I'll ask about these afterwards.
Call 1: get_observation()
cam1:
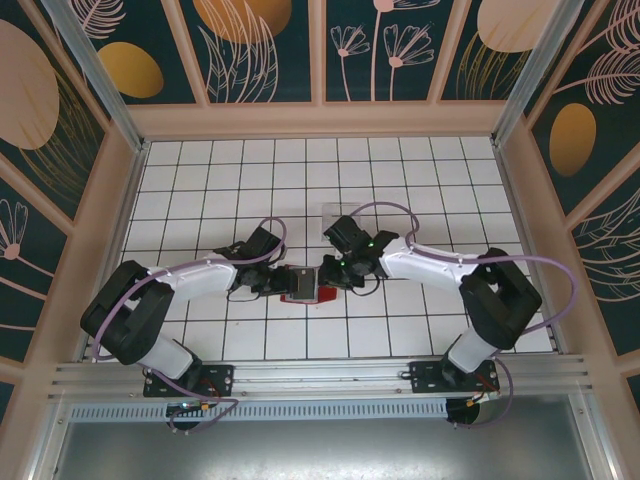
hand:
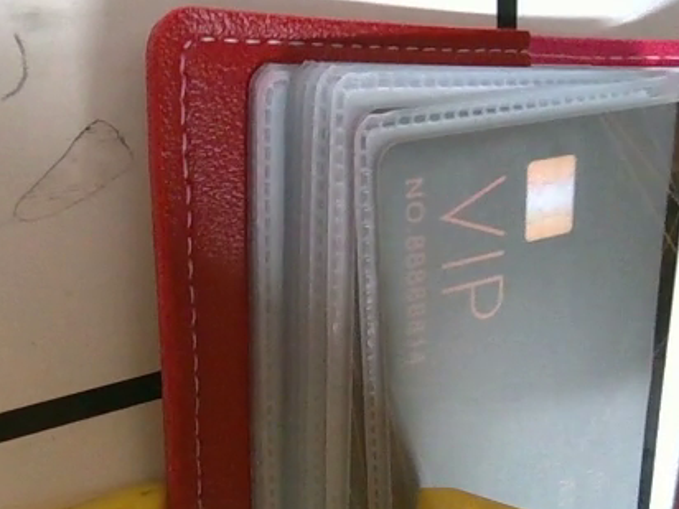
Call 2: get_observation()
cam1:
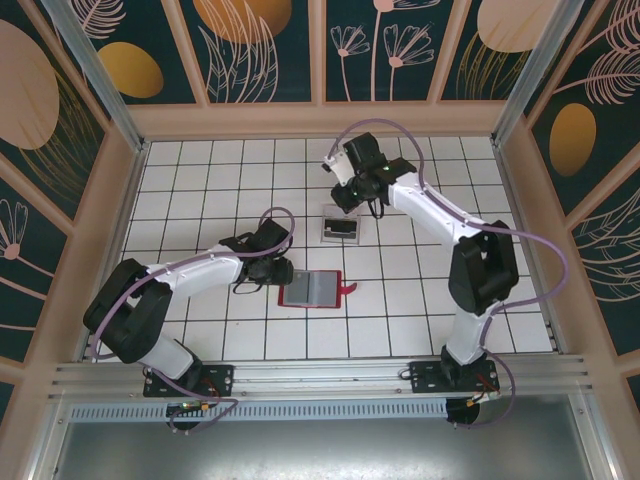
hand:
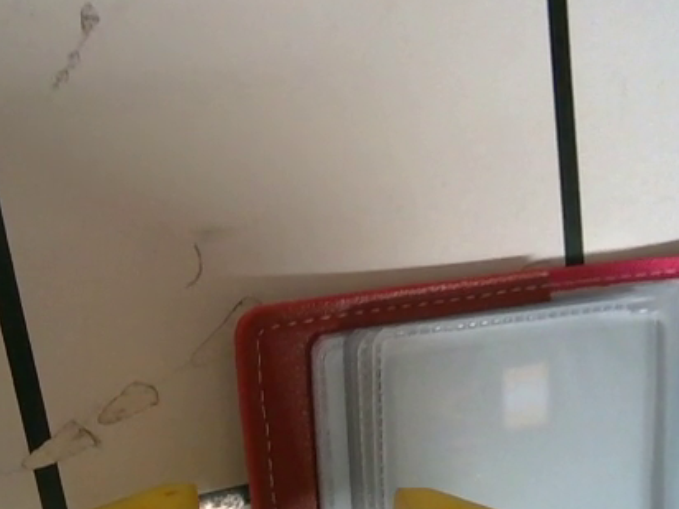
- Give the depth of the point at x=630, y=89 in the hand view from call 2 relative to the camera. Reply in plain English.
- In camera coordinates, the point at x=630, y=89 in the hand view from call 2 has a depth of 12 cm.
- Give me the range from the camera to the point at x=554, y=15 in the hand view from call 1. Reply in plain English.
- The point at x=554, y=15 in the hand view from call 1 has a depth from the camera of 11 cm.
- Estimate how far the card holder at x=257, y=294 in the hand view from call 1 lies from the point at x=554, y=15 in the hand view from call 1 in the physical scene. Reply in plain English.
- The segment joining the point at x=554, y=15 in the hand view from call 1 and the card holder at x=257, y=294 in the hand view from call 1 has a length of 6 cm.
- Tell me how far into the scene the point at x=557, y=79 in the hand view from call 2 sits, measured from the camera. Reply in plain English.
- Looking through the camera, the point at x=557, y=79 in the hand view from call 2 is about 12 cm away.
